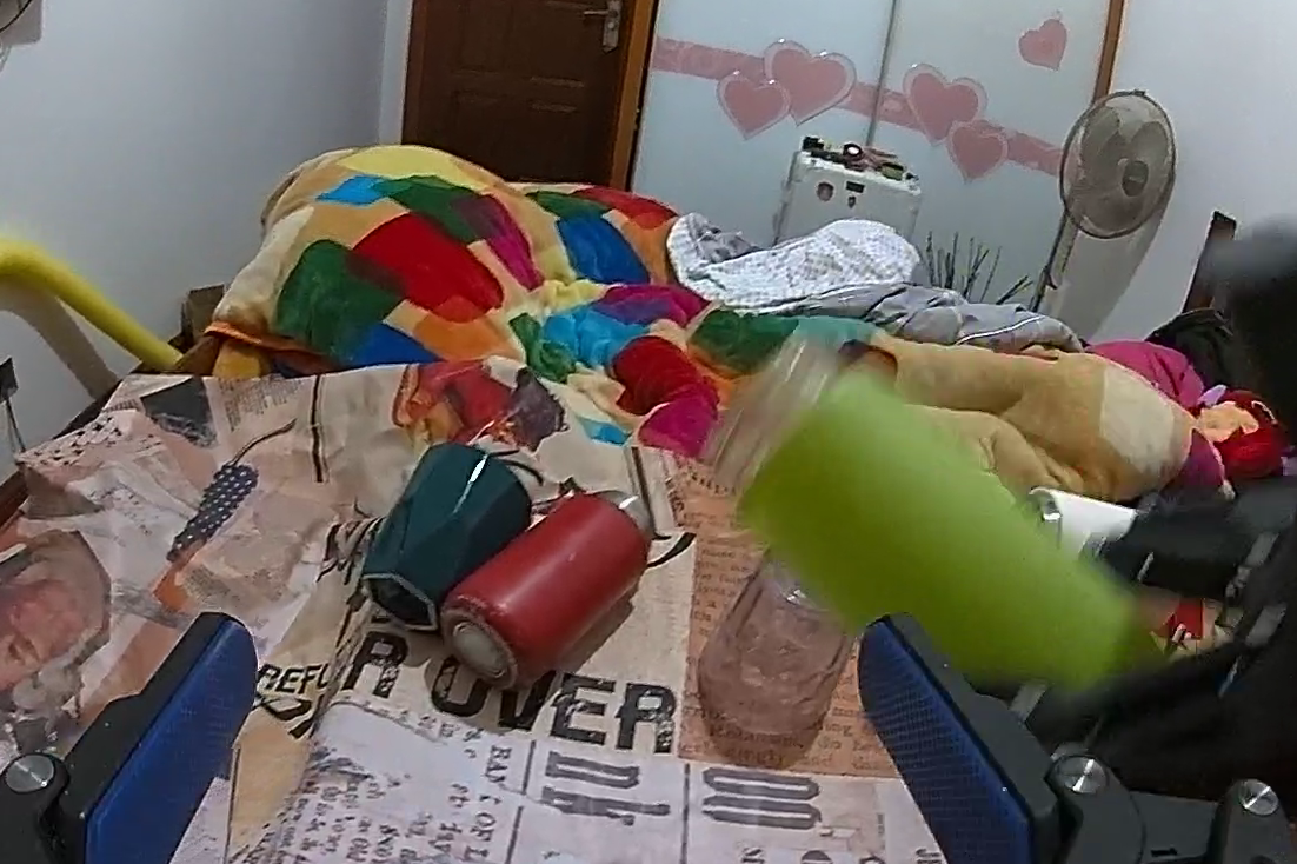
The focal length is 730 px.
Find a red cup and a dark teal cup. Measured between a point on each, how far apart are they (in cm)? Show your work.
Red cup: at (545, 587), depth ~ 34.0 cm
Dark teal cup: at (439, 540), depth ~ 35.5 cm
Gap across the image ~ 5.7 cm
Depth gap = 35.5 - 34.0 = 1.5 cm
Distance = sqrt(gap across the image**2 + depth gap**2) = sqrt(5.7**2 + 1.5**2) = 5.9 cm
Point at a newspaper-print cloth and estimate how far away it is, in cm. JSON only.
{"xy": [510, 858], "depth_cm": 26.6}
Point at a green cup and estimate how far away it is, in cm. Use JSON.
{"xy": [931, 540], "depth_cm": 16.1}
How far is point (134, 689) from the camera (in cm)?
37.8
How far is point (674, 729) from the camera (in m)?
0.330
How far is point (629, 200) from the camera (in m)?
1.183
